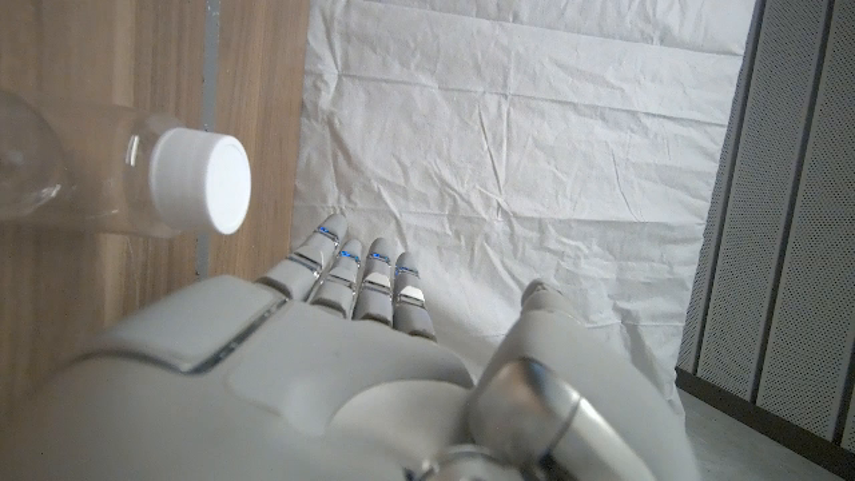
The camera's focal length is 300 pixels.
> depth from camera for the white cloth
Maybe 0.531 meters.
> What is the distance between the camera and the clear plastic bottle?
0.098 meters, roughly.
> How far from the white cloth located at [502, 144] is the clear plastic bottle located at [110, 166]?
Somewhere around 0.520 meters.
